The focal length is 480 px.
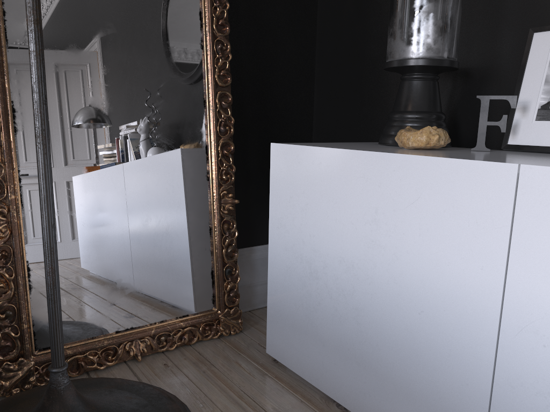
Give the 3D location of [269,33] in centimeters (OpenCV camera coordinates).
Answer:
(-2, -88, 229)

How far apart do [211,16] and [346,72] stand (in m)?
0.71

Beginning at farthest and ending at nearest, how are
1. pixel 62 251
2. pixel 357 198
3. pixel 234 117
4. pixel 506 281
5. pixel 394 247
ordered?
pixel 234 117 > pixel 62 251 > pixel 357 198 > pixel 394 247 > pixel 506 281

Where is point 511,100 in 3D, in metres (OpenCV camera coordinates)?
(0.73, -0.36, 1.47)

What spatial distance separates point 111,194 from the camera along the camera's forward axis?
5.98 feet

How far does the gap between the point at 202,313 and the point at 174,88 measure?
0.96 meters

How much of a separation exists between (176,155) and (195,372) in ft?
2.85

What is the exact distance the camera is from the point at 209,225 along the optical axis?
6.84ft

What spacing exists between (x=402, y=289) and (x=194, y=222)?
1016 mm

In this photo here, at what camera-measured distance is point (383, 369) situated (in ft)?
4.61

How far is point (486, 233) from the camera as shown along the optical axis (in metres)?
1.10

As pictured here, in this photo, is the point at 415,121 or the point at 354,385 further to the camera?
the point at 415,121

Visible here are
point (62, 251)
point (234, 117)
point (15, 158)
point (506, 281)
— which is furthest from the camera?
point (234, 117)

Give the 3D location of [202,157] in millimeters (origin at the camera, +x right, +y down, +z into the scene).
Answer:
(-311, -246, 2034)

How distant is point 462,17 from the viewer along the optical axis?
180cm

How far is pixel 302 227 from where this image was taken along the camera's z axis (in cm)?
165

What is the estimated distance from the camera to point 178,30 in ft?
6.31

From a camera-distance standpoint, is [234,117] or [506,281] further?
[234,117]

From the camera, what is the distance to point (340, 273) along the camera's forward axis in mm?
1515

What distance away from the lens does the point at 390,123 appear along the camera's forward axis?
5.80 feet

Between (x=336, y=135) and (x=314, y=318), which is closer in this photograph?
(x=314, y=318)

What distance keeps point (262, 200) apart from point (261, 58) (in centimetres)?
69

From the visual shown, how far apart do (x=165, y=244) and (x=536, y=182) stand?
1.41m
